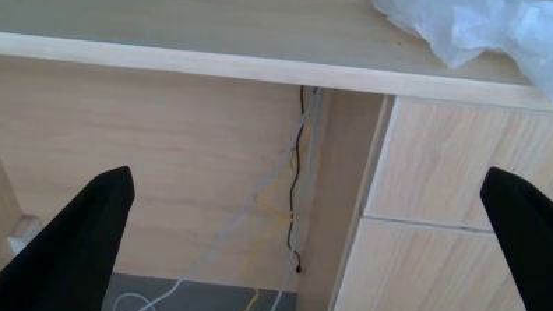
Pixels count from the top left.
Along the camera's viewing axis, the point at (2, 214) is 110 centimeters out.
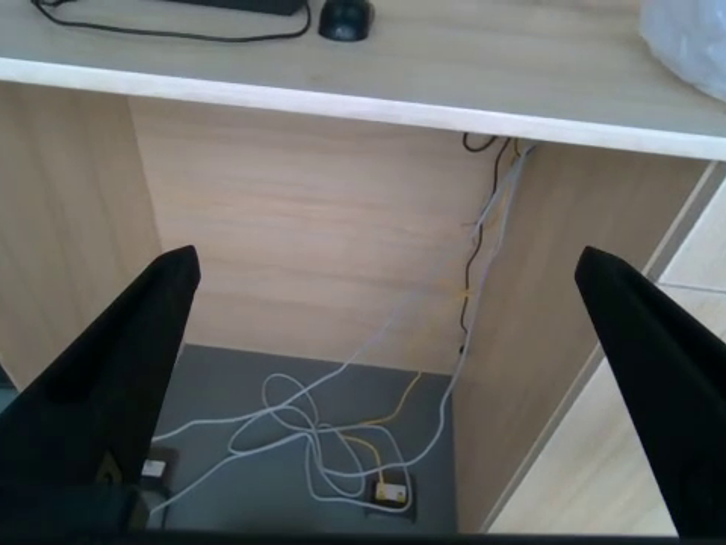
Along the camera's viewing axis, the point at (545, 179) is 81 centimeters out.
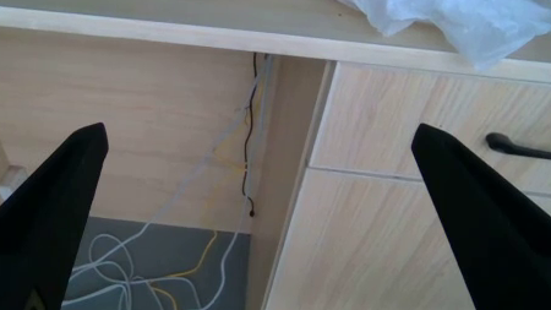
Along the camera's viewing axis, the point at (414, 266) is 59 centimeters out.
